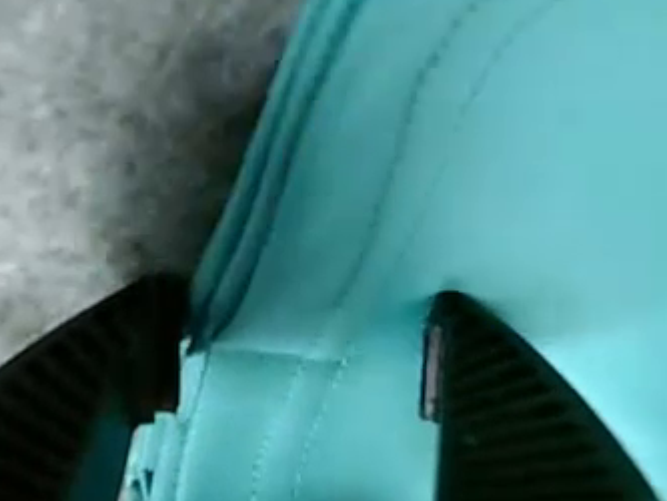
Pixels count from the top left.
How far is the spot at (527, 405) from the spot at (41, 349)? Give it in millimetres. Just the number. 55
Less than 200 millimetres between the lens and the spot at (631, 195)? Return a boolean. True
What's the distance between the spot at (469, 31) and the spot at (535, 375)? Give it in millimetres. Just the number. 40
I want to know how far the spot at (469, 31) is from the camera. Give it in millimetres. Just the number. 94
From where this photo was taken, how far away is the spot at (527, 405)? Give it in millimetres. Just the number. 104
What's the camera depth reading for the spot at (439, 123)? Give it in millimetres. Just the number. 102
